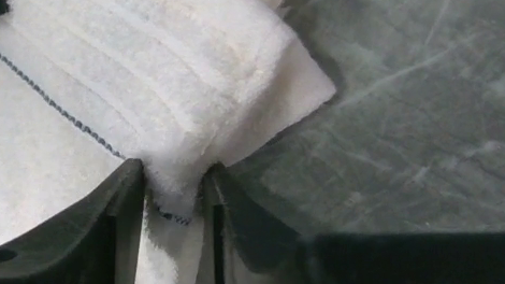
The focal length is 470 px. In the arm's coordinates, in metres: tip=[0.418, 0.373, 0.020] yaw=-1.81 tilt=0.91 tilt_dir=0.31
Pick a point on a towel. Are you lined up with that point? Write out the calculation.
Towel: at (141, 61)
Going straight down, the gripper lands at: (174, 171)
Error right in the picture ≈ -0.010 m
Error up in the picture ≈ 0.035 m
Picture right, in the arm's axes = (cos(yaw), sin(yaw)) = (cos(-1.81), sin(-1.81)) = (-0.237, -0.972)
Picture up, in the arm's axes = (-sin(yaw), cos(yaw)) = (0.972, -0.237)
Move = error right × picture right + error up × picture up = -0.010 × (-0.237, -0.972) + 0.035 × (0.972, -0.237) = (0.036, 0.001) m
Goal = tip + move = (0.418, 0.373) + (0.036, 0.001) = (0.454, 0.374) m
Distance to move = √(0.036² + 0.001²) = 0.036 m
Lined up (within 0.02 m)? 0.036 ≥ 0.02, so no
